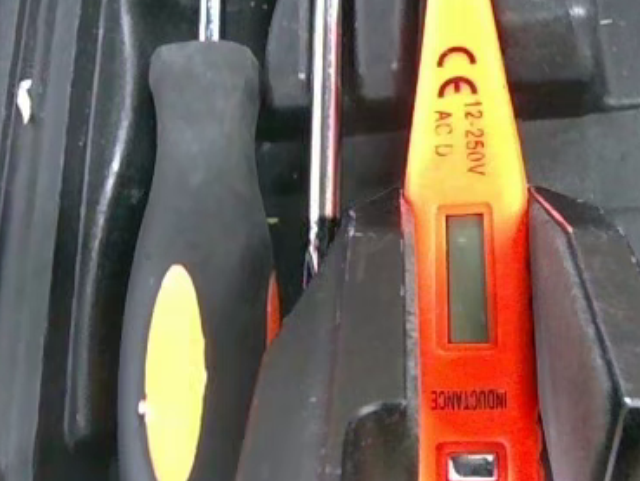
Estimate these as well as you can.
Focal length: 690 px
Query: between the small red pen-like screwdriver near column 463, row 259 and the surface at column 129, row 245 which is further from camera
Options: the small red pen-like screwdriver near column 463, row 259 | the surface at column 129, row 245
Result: the surface at column 129, row 245
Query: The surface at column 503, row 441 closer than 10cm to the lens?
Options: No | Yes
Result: Yes
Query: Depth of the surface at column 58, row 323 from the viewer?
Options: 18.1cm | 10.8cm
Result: 10.8cm
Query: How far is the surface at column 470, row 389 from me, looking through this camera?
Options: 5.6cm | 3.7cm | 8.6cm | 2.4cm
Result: 8.6cm
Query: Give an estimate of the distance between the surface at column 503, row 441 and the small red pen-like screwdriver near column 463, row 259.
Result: 2.3cm
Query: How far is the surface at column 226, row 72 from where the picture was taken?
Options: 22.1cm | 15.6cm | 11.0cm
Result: 11.0cm
